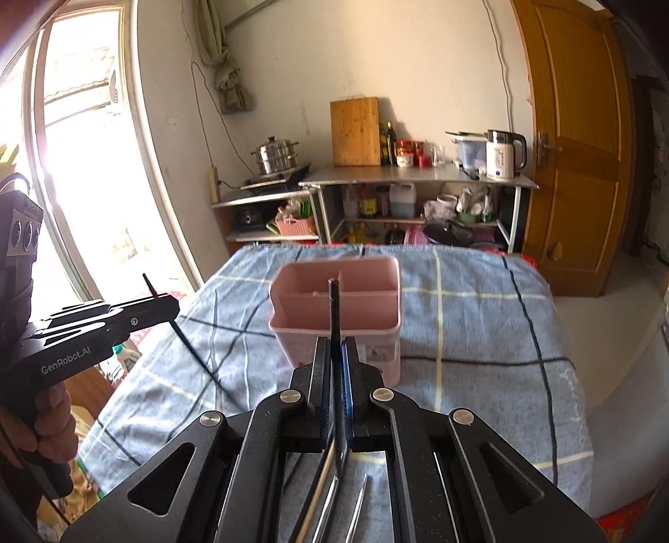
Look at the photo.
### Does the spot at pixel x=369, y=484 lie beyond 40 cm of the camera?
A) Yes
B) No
B) No

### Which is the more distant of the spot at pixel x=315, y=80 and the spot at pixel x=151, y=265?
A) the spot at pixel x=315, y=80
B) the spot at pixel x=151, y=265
B) the spot at pixel x=151, y=265

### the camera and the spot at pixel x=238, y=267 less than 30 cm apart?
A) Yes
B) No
B) No

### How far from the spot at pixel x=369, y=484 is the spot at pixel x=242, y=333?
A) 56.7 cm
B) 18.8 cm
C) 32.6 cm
C) 32.6 cm

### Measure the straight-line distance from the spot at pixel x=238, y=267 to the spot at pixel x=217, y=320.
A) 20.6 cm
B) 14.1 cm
A) 20.6 cm

